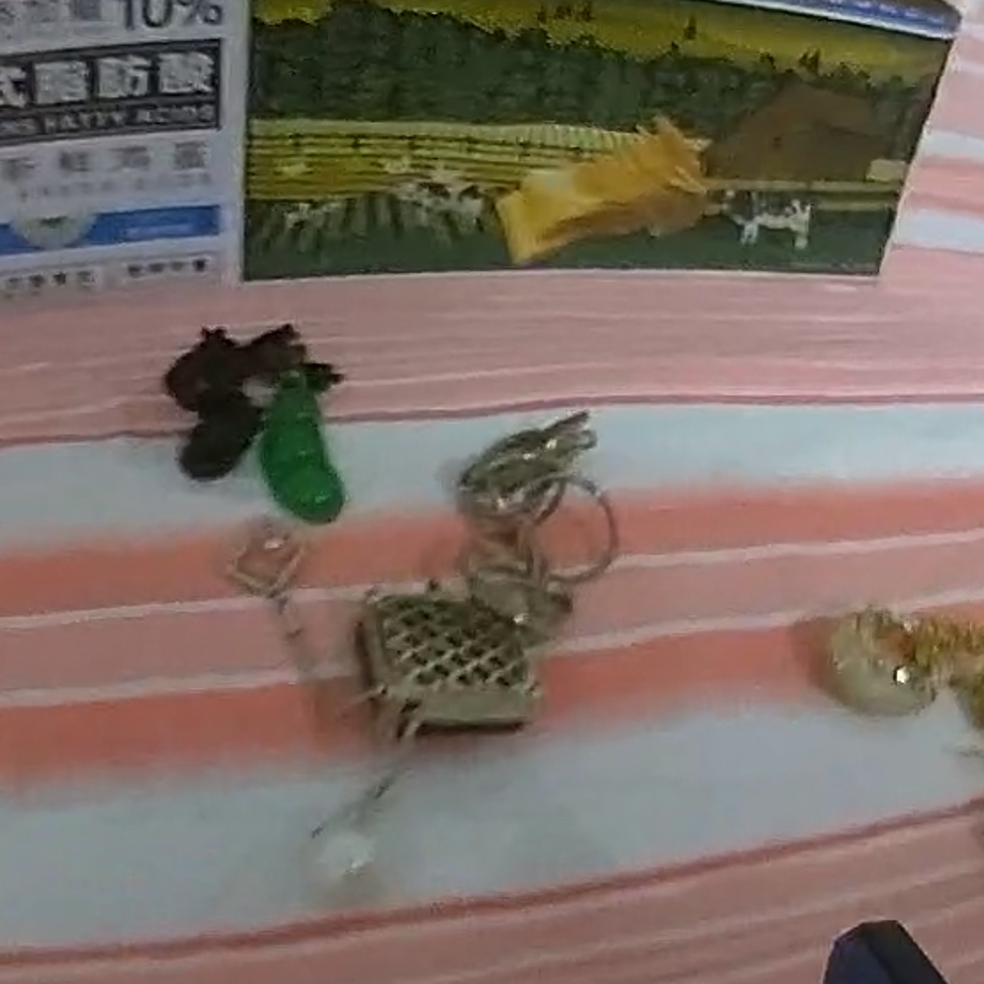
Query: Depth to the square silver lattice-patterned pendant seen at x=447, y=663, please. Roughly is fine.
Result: 17 centimeters
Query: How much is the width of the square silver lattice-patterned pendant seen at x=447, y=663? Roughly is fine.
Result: 3 centimeters
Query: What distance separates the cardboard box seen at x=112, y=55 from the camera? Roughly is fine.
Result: 20 centimeters
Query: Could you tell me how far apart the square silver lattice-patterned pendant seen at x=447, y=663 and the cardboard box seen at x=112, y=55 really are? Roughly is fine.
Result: 14 centimeters
